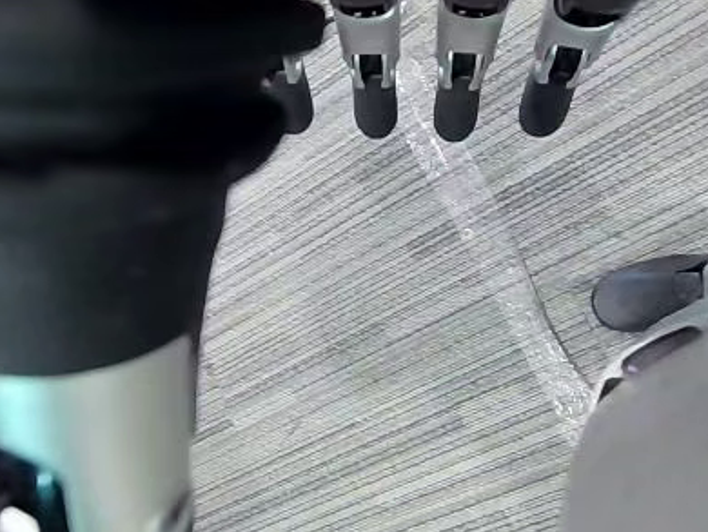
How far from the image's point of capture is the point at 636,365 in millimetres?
174

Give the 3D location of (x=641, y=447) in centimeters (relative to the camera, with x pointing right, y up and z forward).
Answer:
(6.8, -4.3, 13.0)

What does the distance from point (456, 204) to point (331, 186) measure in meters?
0.153

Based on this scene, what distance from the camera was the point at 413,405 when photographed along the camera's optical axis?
0.635 meters

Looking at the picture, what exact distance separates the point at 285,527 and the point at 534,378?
361 millimetres

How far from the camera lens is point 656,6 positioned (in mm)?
522

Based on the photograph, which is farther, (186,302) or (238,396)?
(238,396)

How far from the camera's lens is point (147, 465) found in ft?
0.222

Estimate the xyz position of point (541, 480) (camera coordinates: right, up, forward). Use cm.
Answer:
(19.7, -22.3, 58.4)

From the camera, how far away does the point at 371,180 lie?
64.0 centimetres

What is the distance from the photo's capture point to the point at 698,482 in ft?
0.359

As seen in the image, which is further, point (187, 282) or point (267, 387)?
point (267, 387)

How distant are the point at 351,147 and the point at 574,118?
0.816 feet

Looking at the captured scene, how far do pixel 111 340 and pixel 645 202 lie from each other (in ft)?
1.887

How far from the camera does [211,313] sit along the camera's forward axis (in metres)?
0.733

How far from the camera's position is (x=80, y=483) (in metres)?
0.064

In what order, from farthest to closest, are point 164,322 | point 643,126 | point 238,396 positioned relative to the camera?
point 238,396
point 643,126
point 164,322

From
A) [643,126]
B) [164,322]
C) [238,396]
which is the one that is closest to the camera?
[164,322]

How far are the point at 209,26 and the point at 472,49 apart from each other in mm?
106

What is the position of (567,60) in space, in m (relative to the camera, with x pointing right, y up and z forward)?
(0.055, 0.053, 0.138)

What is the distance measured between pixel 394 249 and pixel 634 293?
0.827 ft

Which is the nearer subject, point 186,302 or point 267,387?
point 186,302

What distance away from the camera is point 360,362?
25.84 inches
